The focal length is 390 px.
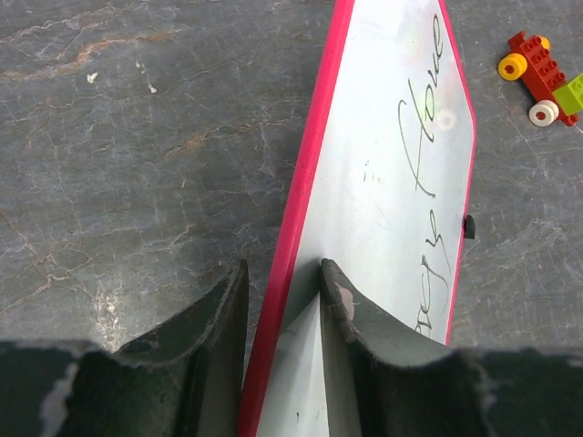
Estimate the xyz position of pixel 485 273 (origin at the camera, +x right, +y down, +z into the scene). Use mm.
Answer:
(197, 56, 399)

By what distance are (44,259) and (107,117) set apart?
0.392 ft

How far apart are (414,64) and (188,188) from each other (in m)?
0.195

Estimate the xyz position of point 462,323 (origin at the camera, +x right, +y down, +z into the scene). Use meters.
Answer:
(0.166, 0.102, 0.382)

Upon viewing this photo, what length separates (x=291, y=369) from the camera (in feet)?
0.448

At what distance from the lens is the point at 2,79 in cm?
29.7

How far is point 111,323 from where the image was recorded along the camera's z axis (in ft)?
0.956

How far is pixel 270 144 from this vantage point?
354 millimetres

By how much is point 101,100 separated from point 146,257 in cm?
13.3

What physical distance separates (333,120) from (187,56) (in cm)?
23.8

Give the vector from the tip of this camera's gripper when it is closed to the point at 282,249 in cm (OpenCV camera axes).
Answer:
(0.0, -0.8, -1.3)

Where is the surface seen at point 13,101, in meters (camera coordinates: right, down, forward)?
(-0.213, -0.090, 0.297)

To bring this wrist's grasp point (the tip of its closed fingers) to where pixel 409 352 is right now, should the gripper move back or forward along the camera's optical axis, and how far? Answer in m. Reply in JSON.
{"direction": "back", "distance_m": 0.081}

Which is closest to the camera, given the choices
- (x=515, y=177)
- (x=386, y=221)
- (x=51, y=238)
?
(x=386, y=221)

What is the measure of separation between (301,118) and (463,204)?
172 mm

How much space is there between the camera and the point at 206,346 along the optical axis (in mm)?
74

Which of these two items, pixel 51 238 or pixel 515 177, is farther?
pixel 515 177

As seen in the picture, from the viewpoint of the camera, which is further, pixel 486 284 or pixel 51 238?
pixel 486 284

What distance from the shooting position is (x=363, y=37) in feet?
0.585

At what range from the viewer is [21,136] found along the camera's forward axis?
0.966 feet

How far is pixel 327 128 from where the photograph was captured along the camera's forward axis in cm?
15.4

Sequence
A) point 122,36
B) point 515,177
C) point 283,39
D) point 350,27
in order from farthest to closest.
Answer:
1. point 515,177
2. point 283,39
3. point 122,36
4. point 350,27

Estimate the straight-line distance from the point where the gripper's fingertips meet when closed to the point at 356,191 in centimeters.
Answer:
5.6

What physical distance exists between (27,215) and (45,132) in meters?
0.066

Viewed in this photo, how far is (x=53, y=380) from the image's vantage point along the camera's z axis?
32mm

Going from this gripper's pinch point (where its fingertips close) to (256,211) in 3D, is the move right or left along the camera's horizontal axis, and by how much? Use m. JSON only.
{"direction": "left", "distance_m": 0.027}

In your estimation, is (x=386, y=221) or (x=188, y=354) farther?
(x=386, y=221)
